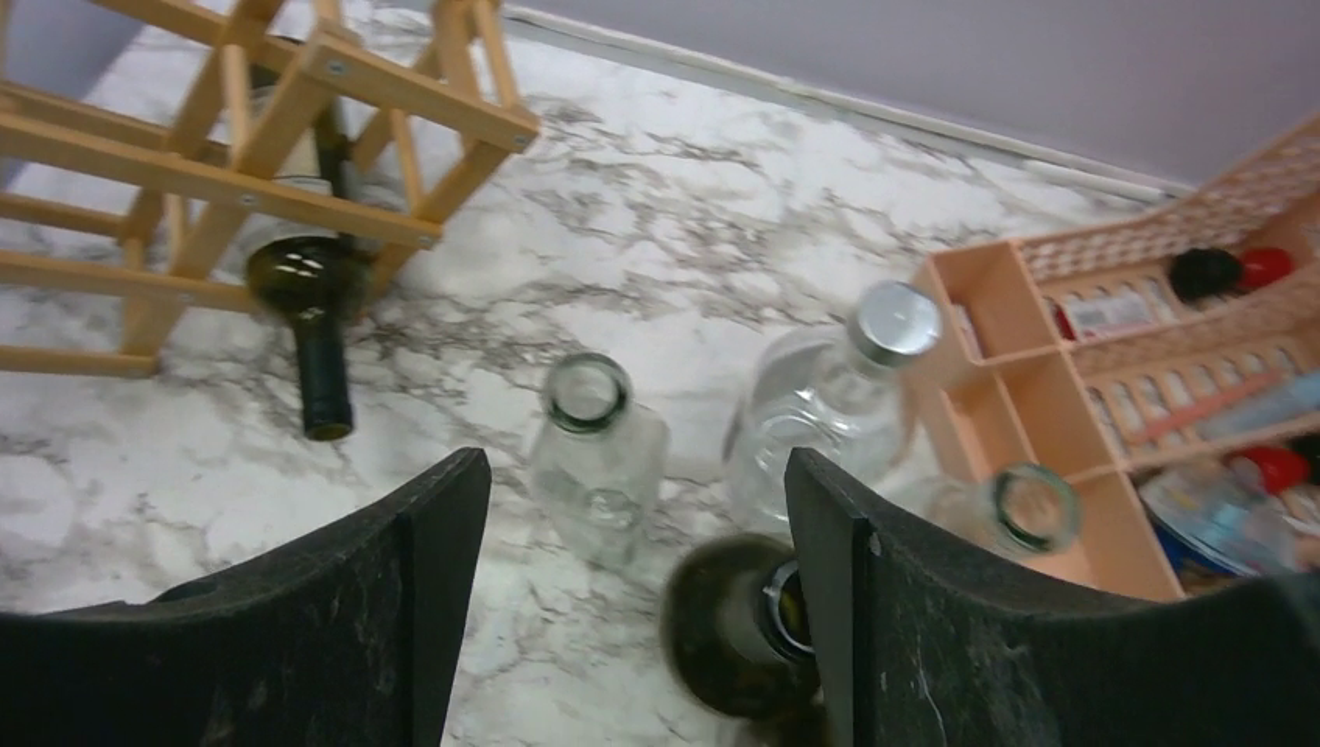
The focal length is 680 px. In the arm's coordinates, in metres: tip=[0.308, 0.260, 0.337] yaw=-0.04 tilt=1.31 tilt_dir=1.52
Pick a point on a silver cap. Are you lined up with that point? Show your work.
Silver cap: at (895, 315)
Where the gripper would land, going straight down: (645, 615)
Error right in the image ≈ 0.099 m
Error up in the image ≈ 0.087 m
Image right, in the arm's axes = (cos(yaw), sin(yaw)) = (cos(-0.04), sin(-0.04)) = (0.999, -0.040)
Image up, in the arm's axes = (-sin(yaw), cos(yaw)) = (0.040, 0.999)
Move = error right × image right + error up × image up = 0.099 × (0.999, -0.040) + 0.087 × (0.040, 0.999) = (0.102, 0.083) m
New position = tip + move = (0.308, 0.260) + (0.102, 0.083) = (0.410, 0.343) m
Length of the move = √(0.102² + 0.083²) = 0.132 m
Lined up (within 0.02 m)? 0.132 ≥ 0.02, so no
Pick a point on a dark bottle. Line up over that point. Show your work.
Dark bottle: at (308, 268)
Where the gripper would land, going straight down: (645, 615)
Error right in the image ≈ -0.210 m
Error up in the image ≈ 0.194 m
Image right, in the arm's axes = (cos(yaw), sin(yaw)) = (cos(-0.04), sin(-0.04)) = (0.999, -0.040)
Image up, in the arm's axes = (-sin(yaw), cos(yaw)) = (0.040, 0.999)
Move = error right × image right + error up × image up = -0.210 × (0.999, -0.040) + 0.194 × (0.040, 0.999) = (-0.202, 0.202) m
New position = tip + move = (0.308, 0.260) + (-0.202, 0.202) = (0.106, 0.462) m
Length of the move = √((-0.202)² + 0.202²) = 0.286 m
Lined up before moving (within 0.02 m)? 0.286 ≥ 0.02, so no
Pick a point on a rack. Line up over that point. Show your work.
Rack: at (61, 133)
Where the gripper would land, going straight down: (645, 615)
Error right in the image ≈ -0.265 m
Error up in the image ≈ 0.185 m
Image right, in the arm's axes = (cos(yaw), sin(yaw)) = (cos(-0.04), sin(-0.04)) = (0.999, -0.040)
Image up, in the arm's axes = (-sin(yaw), cos(yaw)) = (0.040, 0.999)
Move = error right × image right + error up × image up = -0.265 × (0.999, -0.040) + 0.185 × (0.040, 0.999) = (-0.257, 0.195) m
New position = tip + move = (0.308, 0.260) + (-0.257, 0.195) = (0.051, 0.455) m
Length of the move = √((-0.257)² + 0.195²) = 0.323 m
Lined up before moving (within 0.02 m)? 0.323 ≥ 0.02, so no
